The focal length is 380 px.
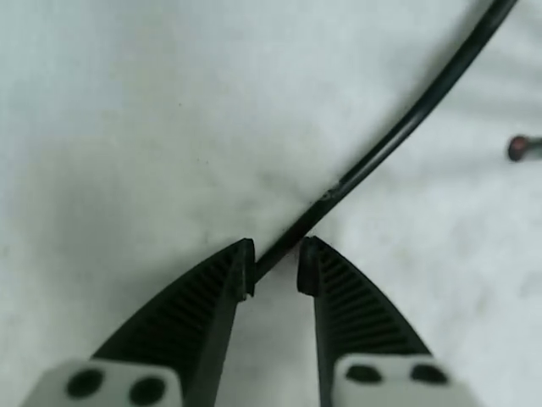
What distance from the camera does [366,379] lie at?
7.5 centimetres

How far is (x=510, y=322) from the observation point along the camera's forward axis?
0.370ft

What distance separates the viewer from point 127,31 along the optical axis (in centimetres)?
11.8

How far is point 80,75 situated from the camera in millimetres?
123

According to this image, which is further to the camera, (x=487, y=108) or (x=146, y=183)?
(x=146, y=183)

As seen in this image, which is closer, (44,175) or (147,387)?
(147,387)

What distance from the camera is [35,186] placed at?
0.434 ft

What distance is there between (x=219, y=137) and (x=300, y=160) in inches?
1.03

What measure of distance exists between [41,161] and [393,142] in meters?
0.115

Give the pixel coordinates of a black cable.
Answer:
(399, 132)

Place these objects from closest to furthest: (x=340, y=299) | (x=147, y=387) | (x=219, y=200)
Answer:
(x=147, y=387)
(x=340, y=299)
(x=219, y=200)

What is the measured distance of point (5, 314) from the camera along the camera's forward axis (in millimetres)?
144

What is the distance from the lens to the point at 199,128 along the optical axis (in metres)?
0.119

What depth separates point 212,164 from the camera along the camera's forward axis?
12.0 cm

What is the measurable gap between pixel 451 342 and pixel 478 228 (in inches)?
1.41

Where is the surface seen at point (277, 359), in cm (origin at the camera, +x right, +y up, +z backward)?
(-0.1, -5.2, -12.7)

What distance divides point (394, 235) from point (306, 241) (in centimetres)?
2.6

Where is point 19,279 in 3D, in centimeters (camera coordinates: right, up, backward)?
(-9.5, -2.8, -14.0)
